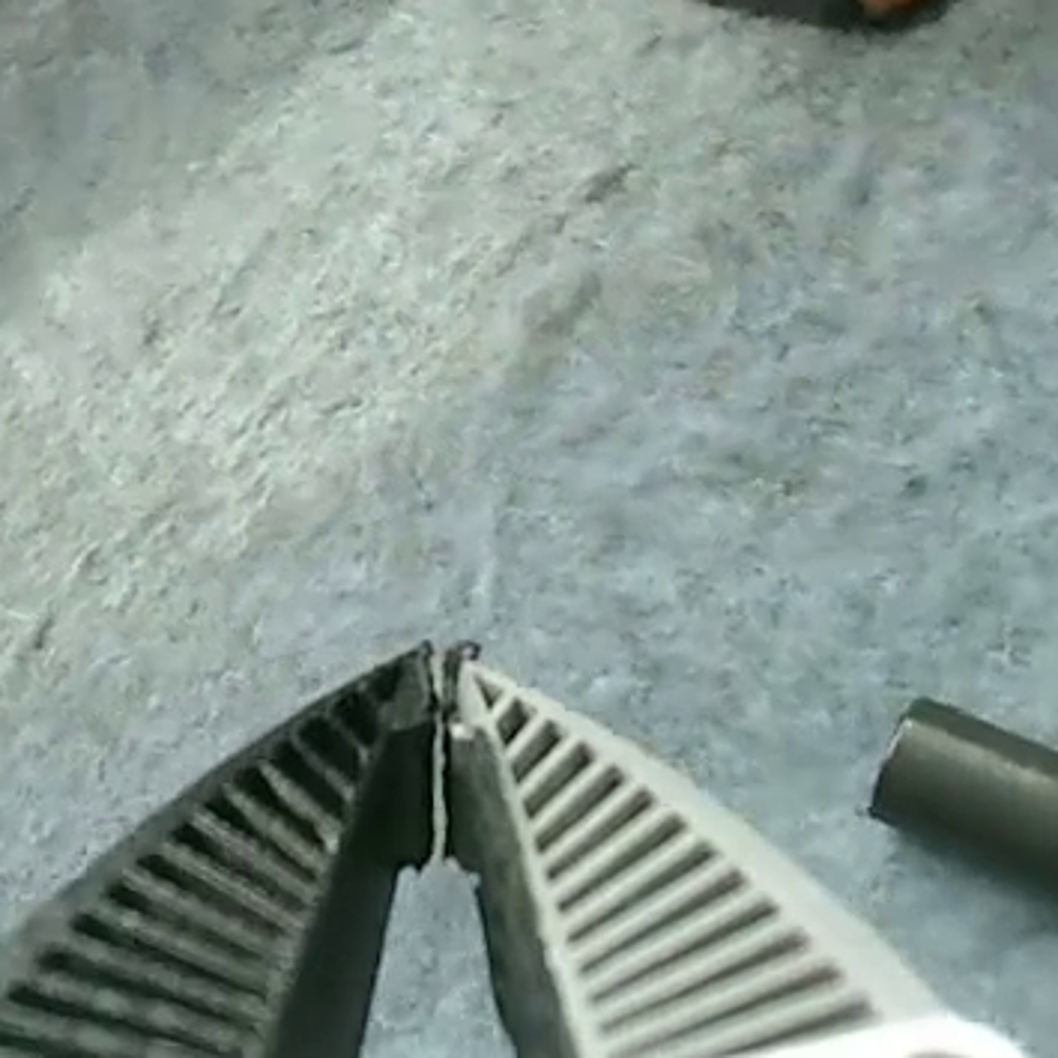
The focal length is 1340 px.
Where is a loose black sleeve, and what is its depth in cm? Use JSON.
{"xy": [1023, 808], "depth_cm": 17.0}
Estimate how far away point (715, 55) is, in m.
0.229
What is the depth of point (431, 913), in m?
0.209
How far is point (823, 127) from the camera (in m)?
0.219
